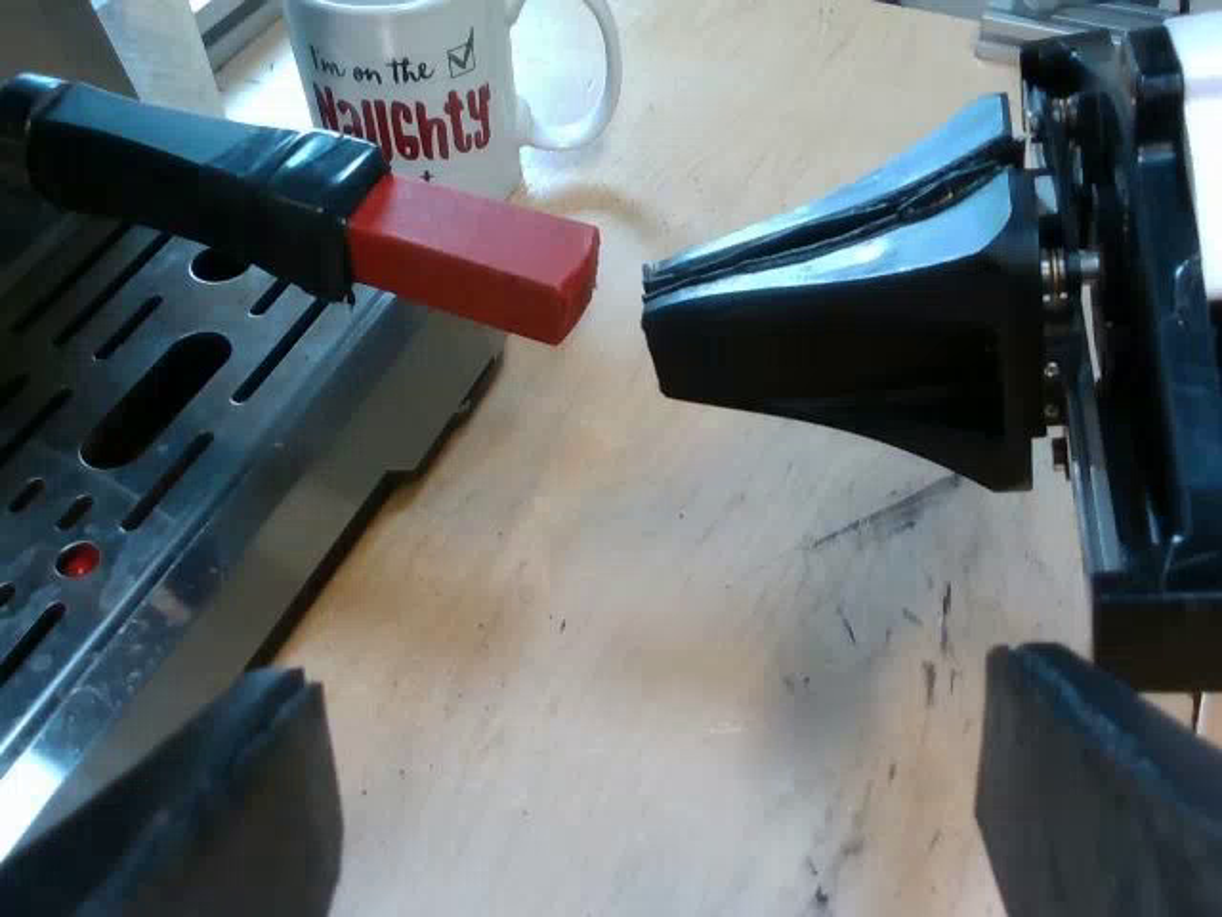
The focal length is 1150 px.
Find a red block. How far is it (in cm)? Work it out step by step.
Location: (478, 258)
Endpoints: (350, 221), (591, 290)
Size in the image = √((591 − 350)² + (290 − 221)²) = 251 px
Actual size ≈ 4.8 cm
Depth = focal length × actual size ÷ size in the image = 1150 × 4.8 ÷ 251 = 22.0 cm
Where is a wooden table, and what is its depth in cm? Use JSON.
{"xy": [631, 631], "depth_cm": 34.5}
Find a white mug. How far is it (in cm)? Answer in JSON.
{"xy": [411, 86], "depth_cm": 41.7}
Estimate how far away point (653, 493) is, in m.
0.379
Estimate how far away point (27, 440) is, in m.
0.321
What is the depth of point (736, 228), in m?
0.468
